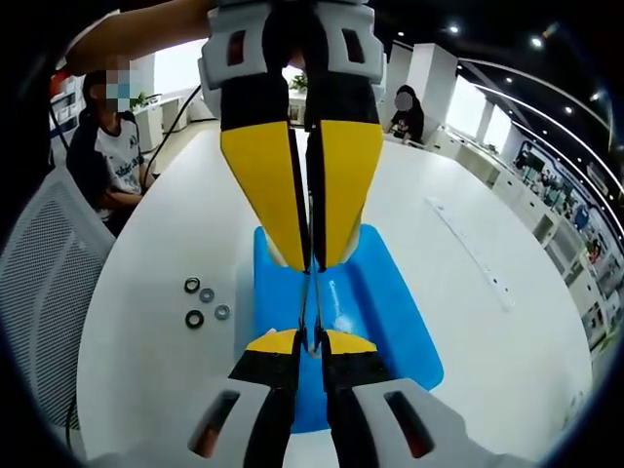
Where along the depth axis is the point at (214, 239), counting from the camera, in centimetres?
23.4 centimetres.
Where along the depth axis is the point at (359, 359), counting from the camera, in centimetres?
7.4 centimetres.
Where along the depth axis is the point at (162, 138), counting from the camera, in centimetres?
250.4 centimetres.
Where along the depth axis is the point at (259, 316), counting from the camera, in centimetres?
16.4 centimetres.
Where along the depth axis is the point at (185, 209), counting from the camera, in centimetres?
26.8 centimetres.
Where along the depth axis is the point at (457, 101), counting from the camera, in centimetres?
299.3 centimetres.
